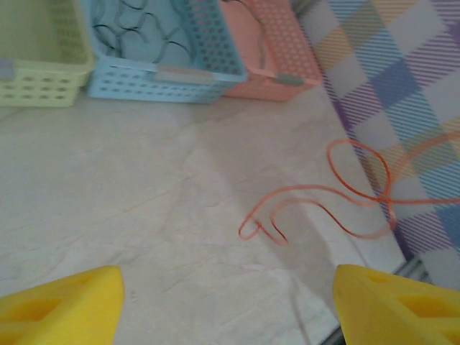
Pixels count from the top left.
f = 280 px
To back the gripper away from the blue basket seen at column 210, row 73 along the image's horizontal axis, should it move left or right?
Right.
Which way across the photo must the yellow-green basket seen at column 27, row 44 be dragged so that it reaches the blue basket seen at column 210, row 73? Answer right or left.
Right.
